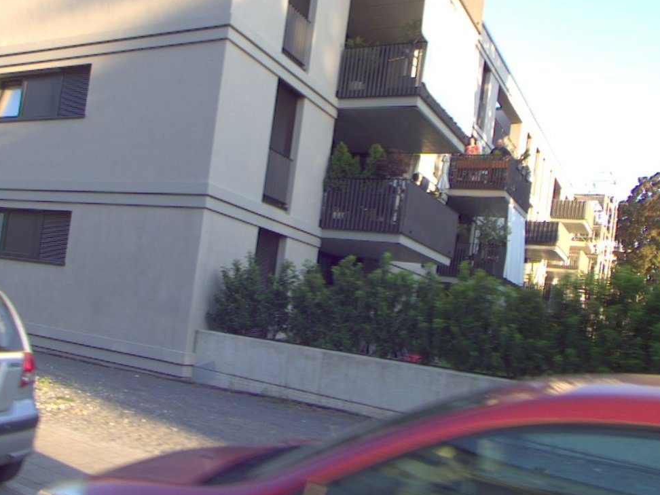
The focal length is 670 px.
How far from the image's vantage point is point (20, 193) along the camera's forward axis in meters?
13.9

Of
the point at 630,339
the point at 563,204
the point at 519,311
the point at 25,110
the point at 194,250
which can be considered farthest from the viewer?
the point at 563,204

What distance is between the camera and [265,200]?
44.8 ft

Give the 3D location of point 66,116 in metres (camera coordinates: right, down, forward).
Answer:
(-5.47, -2.61, 13.79)

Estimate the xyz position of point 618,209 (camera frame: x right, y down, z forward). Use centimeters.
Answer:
(2316, -283, 5640)

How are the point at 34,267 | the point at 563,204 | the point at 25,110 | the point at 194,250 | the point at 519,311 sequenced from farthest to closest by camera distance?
the point at 563,204 > the point at 25,110 > the point at 34,267 > the point at 194,250 > the point at 519,311

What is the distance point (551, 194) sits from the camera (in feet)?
136

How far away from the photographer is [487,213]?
84.7ft

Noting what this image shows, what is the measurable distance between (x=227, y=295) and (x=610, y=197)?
54004 millimetres

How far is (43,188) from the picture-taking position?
13543 mm

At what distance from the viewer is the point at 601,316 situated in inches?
344

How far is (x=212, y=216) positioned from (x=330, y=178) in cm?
434

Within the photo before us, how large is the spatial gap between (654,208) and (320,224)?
43915 mm

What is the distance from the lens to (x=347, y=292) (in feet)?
35.3

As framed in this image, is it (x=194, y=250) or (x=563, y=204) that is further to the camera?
(x=563, y=204)

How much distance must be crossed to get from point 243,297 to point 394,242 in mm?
4319

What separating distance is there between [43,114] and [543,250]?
82.4ft

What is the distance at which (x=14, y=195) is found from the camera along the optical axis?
550 inches

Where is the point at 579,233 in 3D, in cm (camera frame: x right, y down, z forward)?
(1588, -75, 4438)

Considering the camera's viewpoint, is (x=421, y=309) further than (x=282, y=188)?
No

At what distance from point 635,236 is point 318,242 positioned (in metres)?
45.7

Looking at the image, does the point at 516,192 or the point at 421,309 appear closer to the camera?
the point at 421,309

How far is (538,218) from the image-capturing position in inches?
1524
